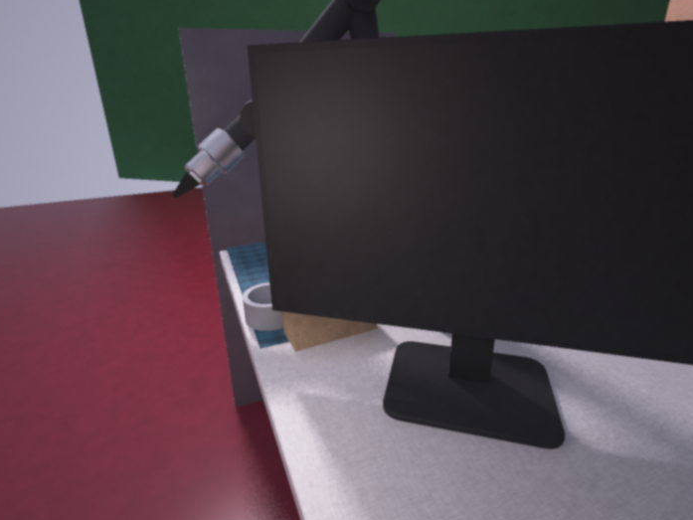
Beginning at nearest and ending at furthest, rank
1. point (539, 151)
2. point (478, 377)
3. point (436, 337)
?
point (539, 151) < point (478, 377) < point (436, 337)

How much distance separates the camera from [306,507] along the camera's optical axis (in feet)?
1.381

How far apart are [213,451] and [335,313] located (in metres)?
1.045

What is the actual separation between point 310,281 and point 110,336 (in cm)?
183.0

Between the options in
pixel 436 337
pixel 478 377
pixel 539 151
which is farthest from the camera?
pixel 436 337

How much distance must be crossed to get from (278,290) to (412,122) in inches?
11.73

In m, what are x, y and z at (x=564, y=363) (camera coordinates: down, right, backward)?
(0.157, 0.331, -0.629)

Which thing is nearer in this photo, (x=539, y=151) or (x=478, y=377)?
(x=539, y=151)

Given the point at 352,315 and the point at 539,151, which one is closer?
the point at 539,151

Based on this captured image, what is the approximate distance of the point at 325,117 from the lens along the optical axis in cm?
47.7

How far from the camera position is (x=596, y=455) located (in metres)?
0.476

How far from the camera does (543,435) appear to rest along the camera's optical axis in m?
0.490

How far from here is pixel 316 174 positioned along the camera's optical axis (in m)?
0.508

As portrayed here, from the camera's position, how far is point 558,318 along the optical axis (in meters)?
0.501

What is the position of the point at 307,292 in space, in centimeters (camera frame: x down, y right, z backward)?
(4.7, -5.6, -58.1)

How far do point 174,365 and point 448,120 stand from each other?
1.701 meters

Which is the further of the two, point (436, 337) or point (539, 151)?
point (436, 337)

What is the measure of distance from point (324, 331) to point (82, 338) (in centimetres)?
183.1

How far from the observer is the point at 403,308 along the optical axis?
0.551m

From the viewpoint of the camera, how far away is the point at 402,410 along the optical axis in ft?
1.738

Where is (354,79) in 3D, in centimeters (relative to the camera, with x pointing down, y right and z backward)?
(-20.5, 0.9, -45.2)

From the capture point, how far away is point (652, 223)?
434 mm

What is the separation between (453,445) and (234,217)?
987 mm
